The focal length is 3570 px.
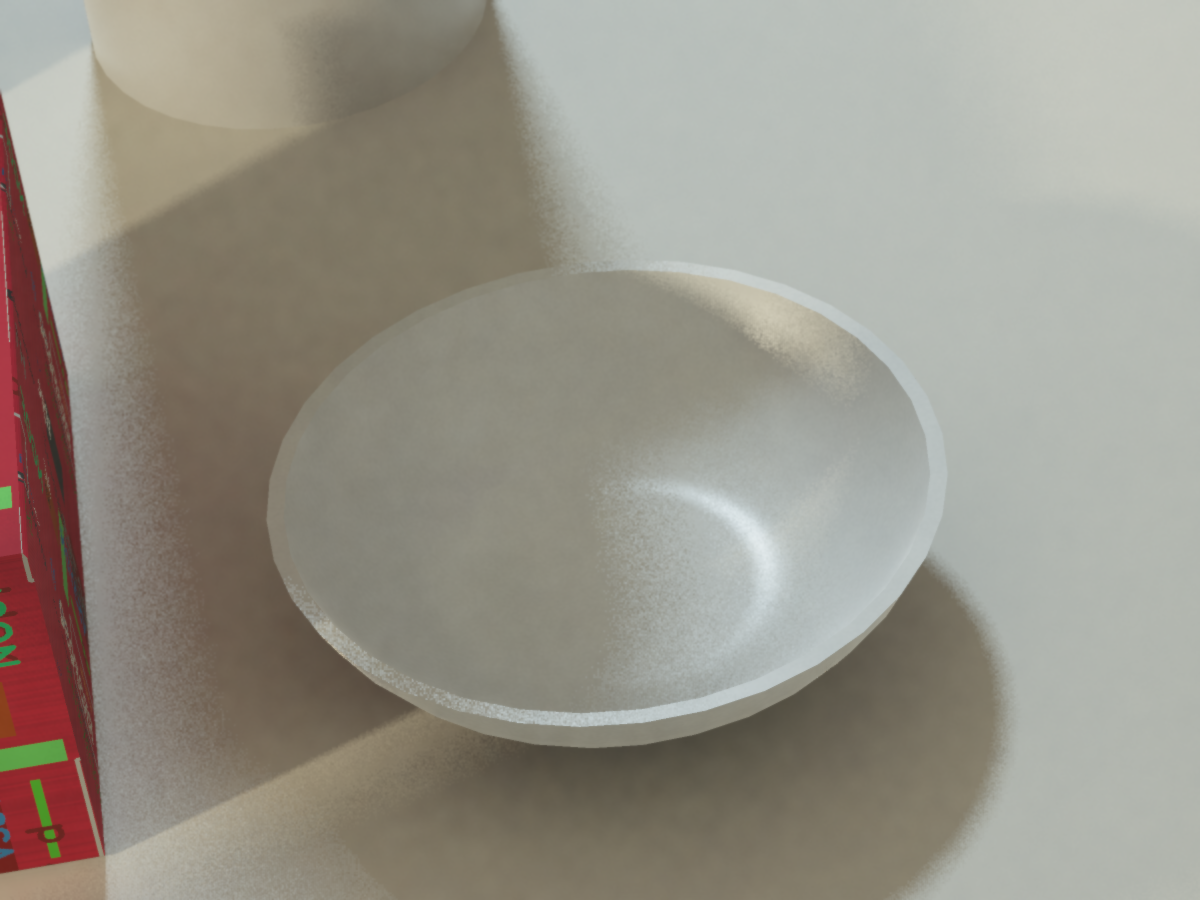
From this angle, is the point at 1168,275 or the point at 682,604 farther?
the point at 1168,275

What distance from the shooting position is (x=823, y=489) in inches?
25.51

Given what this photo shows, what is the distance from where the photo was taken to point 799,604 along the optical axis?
63.4 cm

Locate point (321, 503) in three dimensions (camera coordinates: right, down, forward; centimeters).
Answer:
(-5.0, 1.0, 63.8)

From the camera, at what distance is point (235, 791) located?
0.618 meters

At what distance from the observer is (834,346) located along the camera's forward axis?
651mm

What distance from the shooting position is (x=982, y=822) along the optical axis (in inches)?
23.61

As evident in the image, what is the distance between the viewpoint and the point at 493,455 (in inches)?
26.15

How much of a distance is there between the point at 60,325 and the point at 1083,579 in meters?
0.214

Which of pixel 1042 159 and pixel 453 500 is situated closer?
pixel 453 500

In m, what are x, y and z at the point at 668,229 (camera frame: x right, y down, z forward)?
(0.014, -0.045, 0.723)

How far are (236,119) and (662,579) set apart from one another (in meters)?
0.172

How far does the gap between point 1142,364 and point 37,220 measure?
0.755ft

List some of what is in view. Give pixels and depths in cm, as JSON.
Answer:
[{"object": "bowl", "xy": [607, 500], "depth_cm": 65.9}]

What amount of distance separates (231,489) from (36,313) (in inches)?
2.03

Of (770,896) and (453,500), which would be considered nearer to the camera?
(770,896)

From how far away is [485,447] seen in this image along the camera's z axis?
664 mm

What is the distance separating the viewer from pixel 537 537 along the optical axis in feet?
2.143
